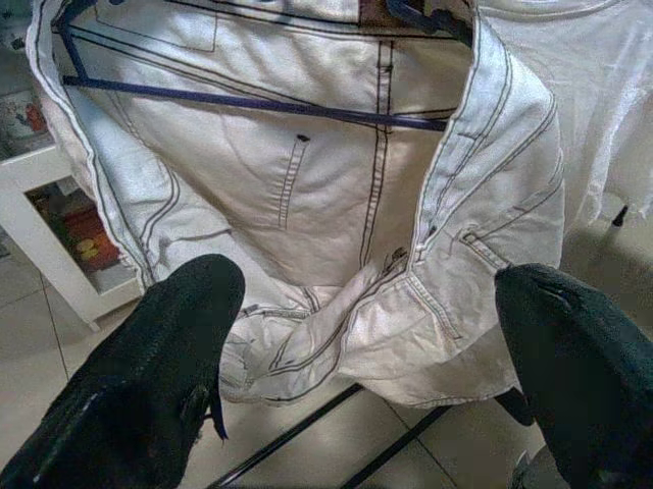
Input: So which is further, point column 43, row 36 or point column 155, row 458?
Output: point column 43, row 36
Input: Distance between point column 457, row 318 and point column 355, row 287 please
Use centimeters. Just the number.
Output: 8.6
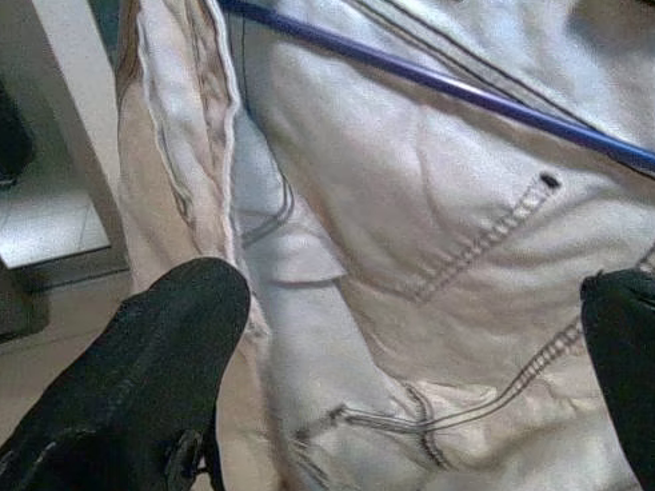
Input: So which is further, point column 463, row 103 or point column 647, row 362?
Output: point column 463, row 103
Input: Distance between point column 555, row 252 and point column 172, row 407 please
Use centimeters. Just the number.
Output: 23.9
